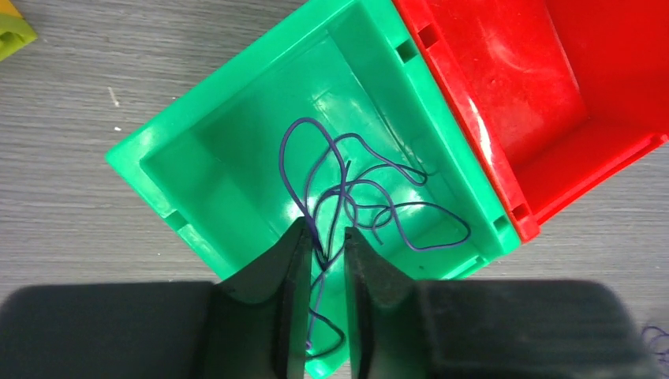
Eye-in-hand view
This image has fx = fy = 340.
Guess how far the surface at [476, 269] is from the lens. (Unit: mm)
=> 203 mm.
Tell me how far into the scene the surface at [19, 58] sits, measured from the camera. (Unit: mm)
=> 179 mm.
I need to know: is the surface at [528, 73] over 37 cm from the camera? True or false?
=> False.
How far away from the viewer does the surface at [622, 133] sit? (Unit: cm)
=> 20.7 cm.
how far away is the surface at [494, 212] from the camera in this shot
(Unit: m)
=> 0.154 m.
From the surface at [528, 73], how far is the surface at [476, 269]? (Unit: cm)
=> 13.1 cm.
